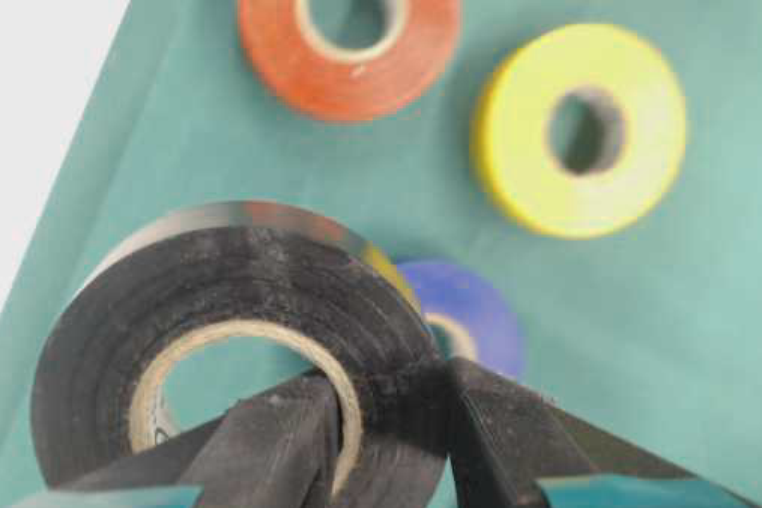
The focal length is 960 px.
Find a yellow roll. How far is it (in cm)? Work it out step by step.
Location: (601, 66)
Edge pixels: (485, 188), (675, 77)
Apparent span = sqrt((675 - 485)**2 + (188 - 77)**2) = 220 px
Actual span ~ 8.2 cm
Distance from the camera = focal length * actual span / apparent span = 960 * 8.2 / 220 = 35.8 cm
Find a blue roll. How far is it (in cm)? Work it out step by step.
Location: (462, 304)
Edge pixels: (425, 260), (519, 376)
Apparent span = sqrt((519 - 425)**2 + (376 - 260)**2) = 149 px
Actual span ~ 5.6 cm
Distance from the camera = focal length * actual span / apparent span = 960 * 5.6 / 149 = 36.1 cm
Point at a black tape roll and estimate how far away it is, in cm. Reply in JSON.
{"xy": [274, 271], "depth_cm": 12.5}
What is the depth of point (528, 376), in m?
0.377
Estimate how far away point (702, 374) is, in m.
0.394
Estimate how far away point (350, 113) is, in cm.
32.8
